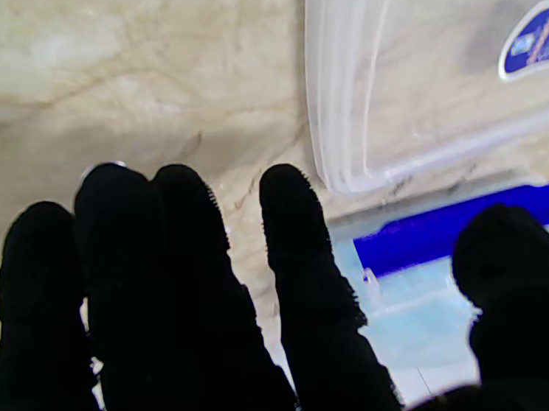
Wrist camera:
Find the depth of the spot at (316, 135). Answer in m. 0.186 metres.
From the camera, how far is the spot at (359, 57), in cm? 15.6 centimetres.
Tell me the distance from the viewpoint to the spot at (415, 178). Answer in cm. 25.0 centimetres.
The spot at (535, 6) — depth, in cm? 16.5 centimetres.
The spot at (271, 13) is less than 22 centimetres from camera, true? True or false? True.
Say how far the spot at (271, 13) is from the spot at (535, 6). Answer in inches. 4.4 inches.
